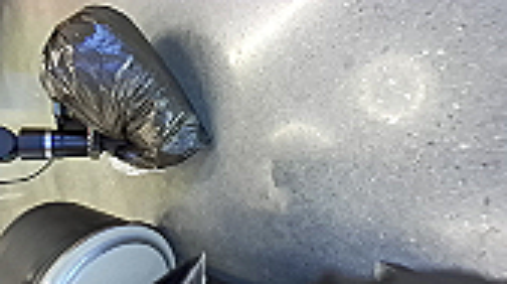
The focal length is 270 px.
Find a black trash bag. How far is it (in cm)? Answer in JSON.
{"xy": [107, 77], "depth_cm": 44.8}
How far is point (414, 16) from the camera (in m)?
0.312
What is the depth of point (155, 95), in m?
0.466
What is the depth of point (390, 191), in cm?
34.8
